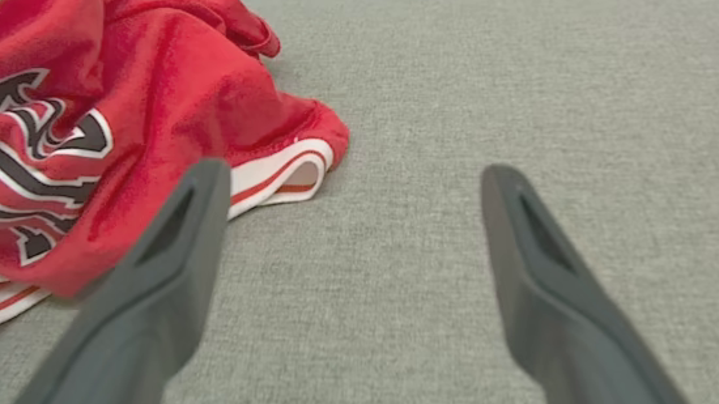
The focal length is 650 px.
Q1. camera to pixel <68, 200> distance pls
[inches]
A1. 8 in

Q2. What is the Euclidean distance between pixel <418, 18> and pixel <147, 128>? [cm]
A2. 20 cm

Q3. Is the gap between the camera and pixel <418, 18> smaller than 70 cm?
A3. yes

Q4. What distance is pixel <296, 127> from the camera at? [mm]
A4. 259 mm

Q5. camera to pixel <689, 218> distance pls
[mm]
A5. 221 mm

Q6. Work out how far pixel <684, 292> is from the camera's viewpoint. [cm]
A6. 20 cm

